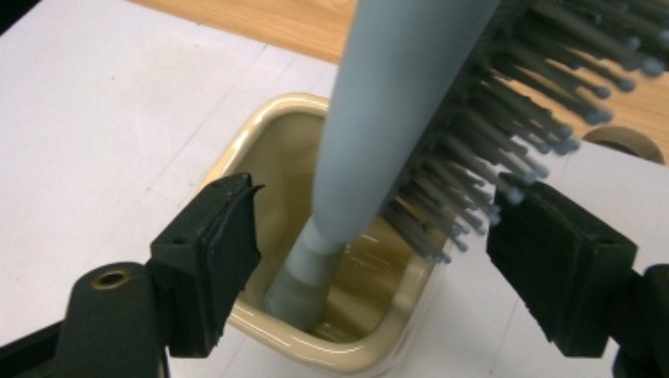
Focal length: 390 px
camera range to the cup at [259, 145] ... 5.8 in.
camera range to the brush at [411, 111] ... 2.4 in.
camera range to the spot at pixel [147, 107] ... 12.3 in.
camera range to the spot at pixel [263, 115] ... 5.7 in.
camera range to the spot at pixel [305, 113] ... 5.8 in.
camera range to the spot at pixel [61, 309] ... 9.4 in.
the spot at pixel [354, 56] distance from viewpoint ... 2.4 in.
